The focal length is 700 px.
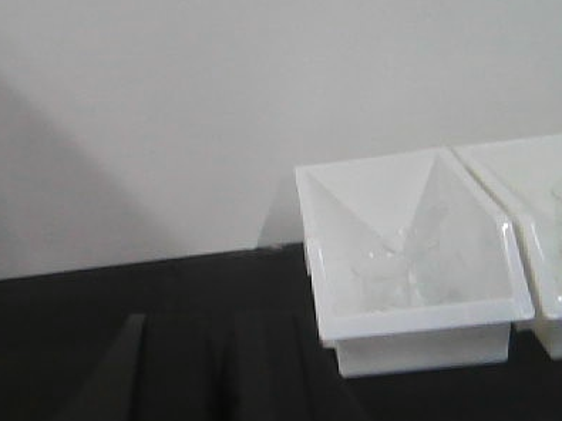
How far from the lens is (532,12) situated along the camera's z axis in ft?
2.379

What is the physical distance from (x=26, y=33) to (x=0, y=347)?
324mm

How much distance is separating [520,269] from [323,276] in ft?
0.466

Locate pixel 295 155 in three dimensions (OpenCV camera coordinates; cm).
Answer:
(1.5, -6.0, 77.5)

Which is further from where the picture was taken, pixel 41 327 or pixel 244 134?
pixel 244 134

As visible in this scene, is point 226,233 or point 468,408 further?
point 226,233

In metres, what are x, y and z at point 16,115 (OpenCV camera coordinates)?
(-0.291, -0.104, 0.747)

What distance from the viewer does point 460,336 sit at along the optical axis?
1.809 ft

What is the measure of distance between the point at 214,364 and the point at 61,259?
75.8cm

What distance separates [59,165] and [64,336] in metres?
0.201

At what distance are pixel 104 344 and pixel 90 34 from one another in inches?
12.57

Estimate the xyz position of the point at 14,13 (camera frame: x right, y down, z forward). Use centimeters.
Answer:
(-27.7, -20.5, 70.6)

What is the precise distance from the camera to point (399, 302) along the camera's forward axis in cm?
63.2

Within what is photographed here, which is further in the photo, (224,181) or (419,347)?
(224,181)

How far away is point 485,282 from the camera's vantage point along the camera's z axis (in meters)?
0.566

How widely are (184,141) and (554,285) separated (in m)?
0.403

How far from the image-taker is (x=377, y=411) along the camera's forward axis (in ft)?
1.746

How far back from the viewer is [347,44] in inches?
28.75

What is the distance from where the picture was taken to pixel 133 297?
732mm

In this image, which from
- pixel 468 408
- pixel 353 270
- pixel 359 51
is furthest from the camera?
pixel 359 51

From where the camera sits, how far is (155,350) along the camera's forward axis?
0.102 m

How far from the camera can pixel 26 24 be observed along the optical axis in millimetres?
711

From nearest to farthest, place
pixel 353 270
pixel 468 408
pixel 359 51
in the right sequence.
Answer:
1. pixel 468 408
2. pixel 353 270
3. pixel 359 51
